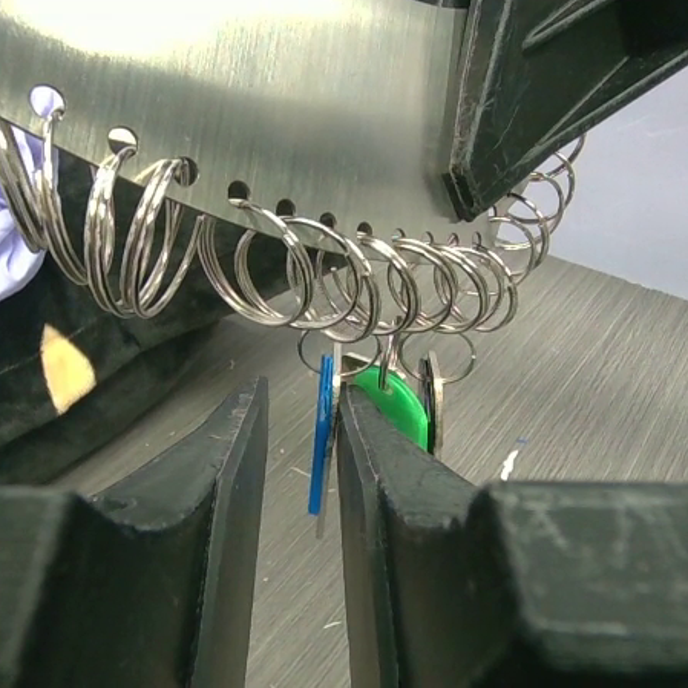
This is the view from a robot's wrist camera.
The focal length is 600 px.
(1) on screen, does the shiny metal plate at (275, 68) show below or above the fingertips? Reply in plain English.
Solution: The shiny metal plate at (275, 68) appears above the fingertips in the 2D image.
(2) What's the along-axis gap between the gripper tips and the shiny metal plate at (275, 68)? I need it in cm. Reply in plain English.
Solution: Depth-wise, along the approach, the shiny metal plate lies in front of the fingers by 0.6cm.
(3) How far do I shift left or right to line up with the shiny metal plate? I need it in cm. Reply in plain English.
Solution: Measured sideways from the fingers, the position of the shiny metal plate is 0.3cm to the left.
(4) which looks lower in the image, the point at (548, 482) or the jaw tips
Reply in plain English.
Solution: In the image, the point at (548, 482) appears lower than the jaw tips.
